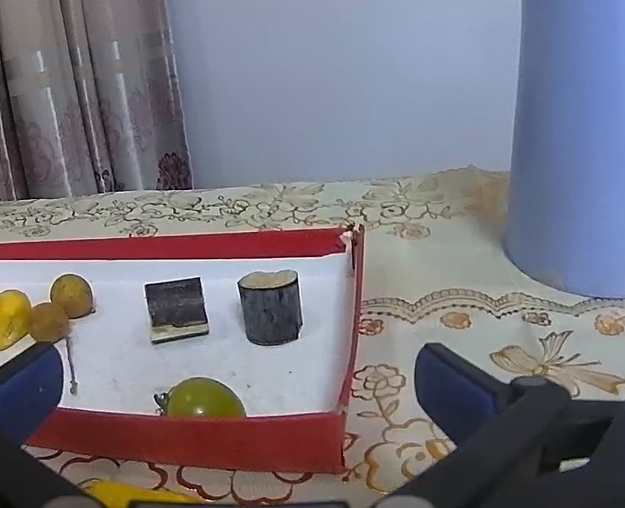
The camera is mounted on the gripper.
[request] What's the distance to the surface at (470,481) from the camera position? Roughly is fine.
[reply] 66 millimetres.
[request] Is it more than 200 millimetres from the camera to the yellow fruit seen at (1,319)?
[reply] Yes.
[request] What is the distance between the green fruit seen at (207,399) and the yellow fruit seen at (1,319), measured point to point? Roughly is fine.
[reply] 178 millimetres.
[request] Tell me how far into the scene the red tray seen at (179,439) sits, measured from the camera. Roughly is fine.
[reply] 224 millimetres.
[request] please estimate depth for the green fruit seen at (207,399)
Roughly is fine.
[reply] 233 millimetres.
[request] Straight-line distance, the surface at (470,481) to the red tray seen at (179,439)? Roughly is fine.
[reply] 181 millimetres.
